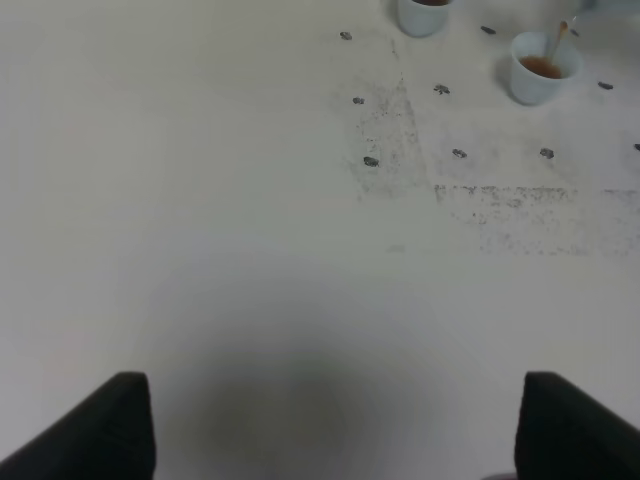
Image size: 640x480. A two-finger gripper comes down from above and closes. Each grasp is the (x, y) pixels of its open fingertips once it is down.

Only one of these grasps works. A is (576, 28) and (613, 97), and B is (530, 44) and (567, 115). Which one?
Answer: B

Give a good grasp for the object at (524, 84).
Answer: [[489, 61], [578, 101]]

